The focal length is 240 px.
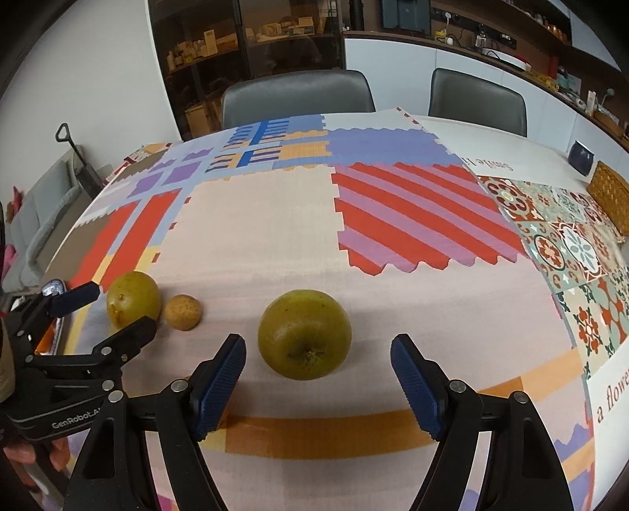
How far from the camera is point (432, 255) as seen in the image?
18.1 cm

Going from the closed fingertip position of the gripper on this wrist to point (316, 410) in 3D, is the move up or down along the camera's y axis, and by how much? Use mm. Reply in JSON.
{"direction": "down", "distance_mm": 41}

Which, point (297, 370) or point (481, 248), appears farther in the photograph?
point (481, 248)

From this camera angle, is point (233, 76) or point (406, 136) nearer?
point (406, 136)

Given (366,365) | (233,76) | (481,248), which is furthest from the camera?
(233,76)

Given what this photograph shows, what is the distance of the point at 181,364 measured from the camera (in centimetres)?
13.9

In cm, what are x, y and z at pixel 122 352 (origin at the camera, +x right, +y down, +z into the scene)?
(-11.3, 4.6, 10.0)

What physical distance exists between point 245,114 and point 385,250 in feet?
1.658

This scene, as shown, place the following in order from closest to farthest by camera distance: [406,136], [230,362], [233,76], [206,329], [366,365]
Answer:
1. [230,362]
2. [366,365]
3. [206,329]
4. [406,136]
5. [233,76]

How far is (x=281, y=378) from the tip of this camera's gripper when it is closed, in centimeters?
3.5

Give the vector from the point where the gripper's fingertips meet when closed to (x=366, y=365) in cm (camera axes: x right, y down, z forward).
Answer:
(2.7, 1.9, 0.5)

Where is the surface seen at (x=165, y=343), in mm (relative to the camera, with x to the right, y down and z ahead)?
(-114, 54, 150)

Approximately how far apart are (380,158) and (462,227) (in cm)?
15.2

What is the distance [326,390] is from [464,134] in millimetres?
514

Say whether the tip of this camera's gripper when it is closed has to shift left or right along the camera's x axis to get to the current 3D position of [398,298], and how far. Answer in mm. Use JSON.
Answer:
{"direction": "right", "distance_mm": 54}

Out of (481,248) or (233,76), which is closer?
(481,248)

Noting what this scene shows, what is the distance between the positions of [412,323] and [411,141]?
31.6 cm

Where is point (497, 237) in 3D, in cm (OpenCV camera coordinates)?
(17.4, -3.3, 18.8)

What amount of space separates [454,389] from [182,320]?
15.9 centimetres

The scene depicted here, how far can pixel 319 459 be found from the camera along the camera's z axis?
101 millimetres

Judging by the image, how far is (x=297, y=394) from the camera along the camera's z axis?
0.126 m

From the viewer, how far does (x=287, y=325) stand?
0.107 meters

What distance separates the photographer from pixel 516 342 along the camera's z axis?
0.411 ft

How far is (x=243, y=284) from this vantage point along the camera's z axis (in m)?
0.179

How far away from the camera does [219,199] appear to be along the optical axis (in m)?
0.260

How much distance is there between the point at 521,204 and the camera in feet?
0.734

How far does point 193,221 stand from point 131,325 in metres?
0.153
